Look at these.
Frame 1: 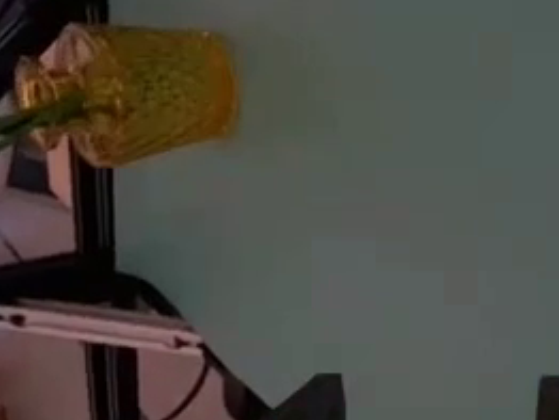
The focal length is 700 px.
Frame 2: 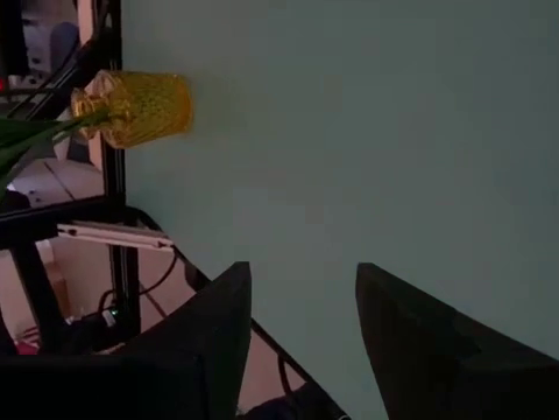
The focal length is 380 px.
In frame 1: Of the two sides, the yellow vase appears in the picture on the left.
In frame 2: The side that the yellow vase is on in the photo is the left.
